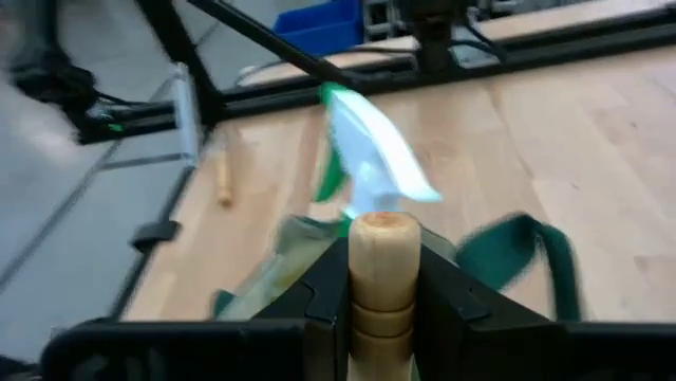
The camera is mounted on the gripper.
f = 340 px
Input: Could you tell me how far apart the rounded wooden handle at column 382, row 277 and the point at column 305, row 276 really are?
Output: Measured point to point, the rounded wooden handle at column 382, row 277 and the point at column 305, row 276 are 1.8 cm apart.
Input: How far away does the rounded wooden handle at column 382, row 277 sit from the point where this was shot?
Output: The camera is separated from the rounded wooden handle at column 382, row 277 by 7.7 cm.
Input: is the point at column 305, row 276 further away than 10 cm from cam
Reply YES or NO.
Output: NO
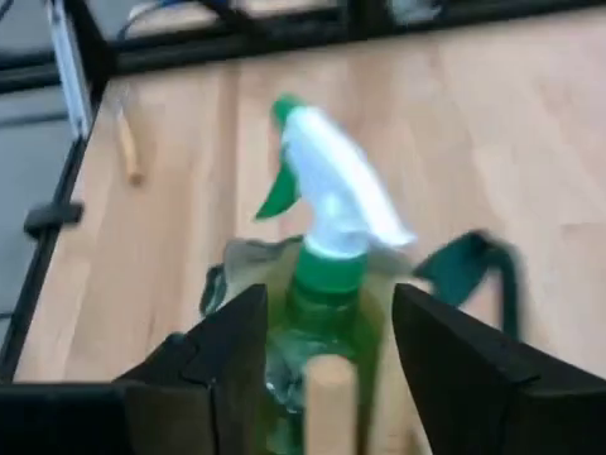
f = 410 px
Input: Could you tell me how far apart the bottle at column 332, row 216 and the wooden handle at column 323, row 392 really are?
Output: Measured point to point, the bottle at column 332, row 216 and the wooden handle at column 323, row 392 are 7.1 cm apart.
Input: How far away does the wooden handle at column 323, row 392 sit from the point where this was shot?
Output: The camera is separated from the wooden handle at column 323, row 392 by 16.0 cm.
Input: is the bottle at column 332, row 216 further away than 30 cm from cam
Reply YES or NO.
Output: NO
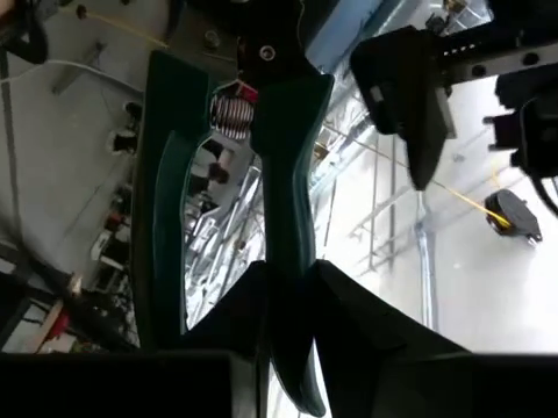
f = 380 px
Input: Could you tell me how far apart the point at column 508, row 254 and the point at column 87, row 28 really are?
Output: Measured point to point, the point at column 508, row 254 and the point at column 87, row 28 are 339.2 cm apart.
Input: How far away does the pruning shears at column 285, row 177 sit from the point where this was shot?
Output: The camera is separated from the pruning shears at column 285, row 177 by 10.2 cm.
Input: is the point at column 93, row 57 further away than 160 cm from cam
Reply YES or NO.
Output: YES
